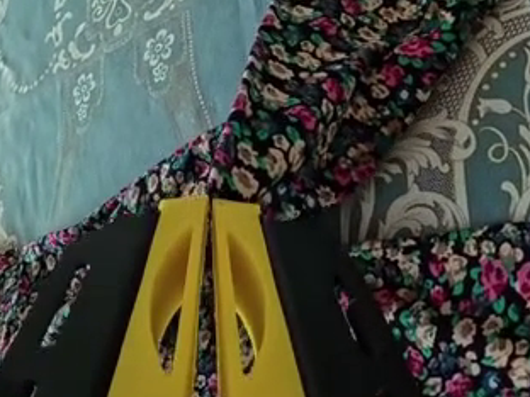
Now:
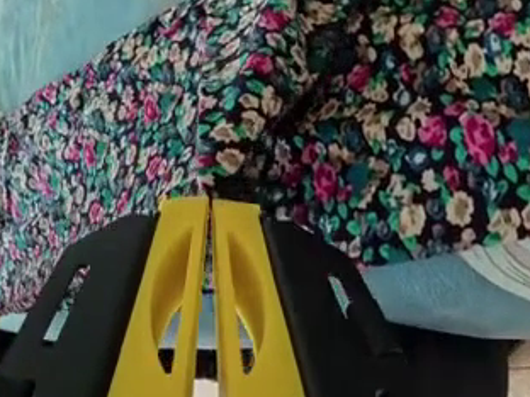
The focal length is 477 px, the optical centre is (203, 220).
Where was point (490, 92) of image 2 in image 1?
out of view
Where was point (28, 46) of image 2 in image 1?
[47, 172]
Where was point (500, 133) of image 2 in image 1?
out of view
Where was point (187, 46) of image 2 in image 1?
hidden
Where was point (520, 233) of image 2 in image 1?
out of view
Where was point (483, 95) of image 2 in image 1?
out of view
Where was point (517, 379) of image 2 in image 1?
out of view
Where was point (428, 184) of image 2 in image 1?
out of view
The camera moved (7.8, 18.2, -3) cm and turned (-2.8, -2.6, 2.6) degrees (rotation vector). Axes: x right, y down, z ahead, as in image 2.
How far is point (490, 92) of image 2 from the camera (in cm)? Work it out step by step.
In image 1: out of view, so can't triangulate
Depth by eye ≈ 23.9 cm
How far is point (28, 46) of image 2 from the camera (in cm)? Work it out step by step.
In image 1: (47, 172)
Lens distortion: too large to triangulate
Depth by eye ≈ 68.9 cm
